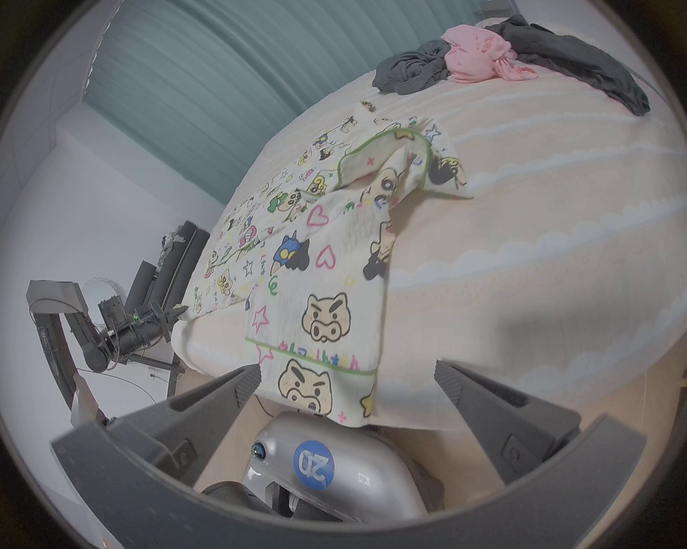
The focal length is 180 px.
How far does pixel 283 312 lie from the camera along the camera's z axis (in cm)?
17.0

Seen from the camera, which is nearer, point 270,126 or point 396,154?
point 396,154

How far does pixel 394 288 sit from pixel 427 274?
25mm

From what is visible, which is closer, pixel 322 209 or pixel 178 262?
pixel 322 209

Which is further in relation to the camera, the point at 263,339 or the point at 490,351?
the point at 263,339

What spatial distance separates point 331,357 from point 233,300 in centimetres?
20.5

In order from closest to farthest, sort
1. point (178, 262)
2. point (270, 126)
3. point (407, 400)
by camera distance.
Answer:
point (407, 400)
point (270, 126)
point (178, 262)

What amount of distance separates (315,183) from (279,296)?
0.18 m

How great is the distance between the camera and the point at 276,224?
0.914ft

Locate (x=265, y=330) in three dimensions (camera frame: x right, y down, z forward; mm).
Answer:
(-80, 56, 178)

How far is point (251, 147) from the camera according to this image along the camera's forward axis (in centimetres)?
149.9

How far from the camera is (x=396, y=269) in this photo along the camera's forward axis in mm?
136

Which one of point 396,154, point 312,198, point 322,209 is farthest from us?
point 312,198

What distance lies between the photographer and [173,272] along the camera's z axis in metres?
1.49

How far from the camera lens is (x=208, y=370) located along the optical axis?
279mm

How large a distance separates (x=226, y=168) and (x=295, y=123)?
1.34m

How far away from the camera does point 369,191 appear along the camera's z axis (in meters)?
0.14

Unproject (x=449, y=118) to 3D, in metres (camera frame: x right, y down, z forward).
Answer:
(0.141, -0.208, 0.178)

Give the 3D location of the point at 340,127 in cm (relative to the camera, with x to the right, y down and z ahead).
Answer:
(-0.6, -32.1, 33.8)

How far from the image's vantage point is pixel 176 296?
147.5 centimetres

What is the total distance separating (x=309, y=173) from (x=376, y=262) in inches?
10.33

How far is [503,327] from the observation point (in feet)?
0.27

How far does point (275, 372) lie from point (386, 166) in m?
0.20
